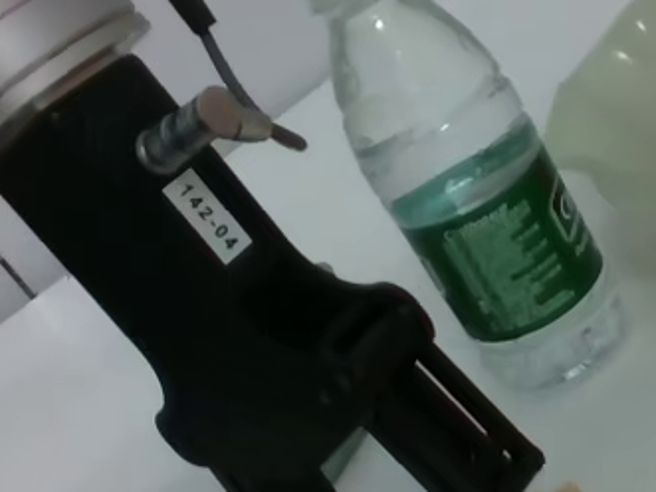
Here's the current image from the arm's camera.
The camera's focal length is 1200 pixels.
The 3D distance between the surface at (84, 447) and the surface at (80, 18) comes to 38cm.
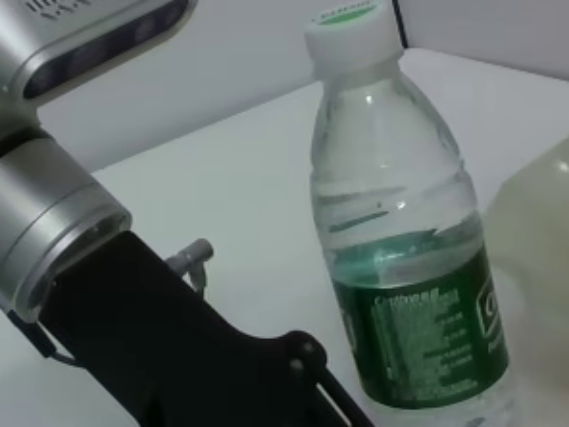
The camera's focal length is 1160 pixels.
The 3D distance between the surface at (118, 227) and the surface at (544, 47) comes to 51cm.
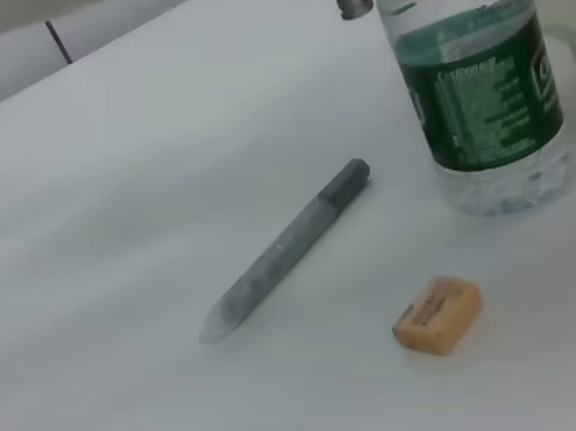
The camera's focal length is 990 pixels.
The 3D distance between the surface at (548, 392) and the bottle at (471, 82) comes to 13cm.
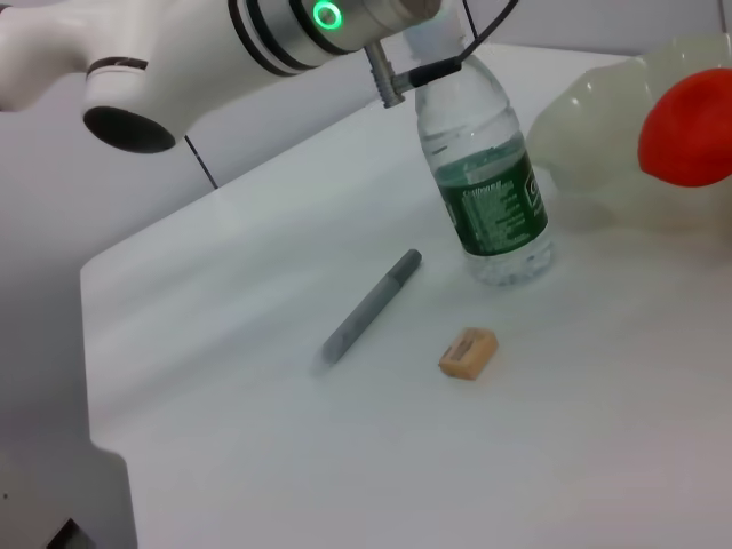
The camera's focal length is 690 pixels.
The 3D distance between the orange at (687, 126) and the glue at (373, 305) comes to 23cm.
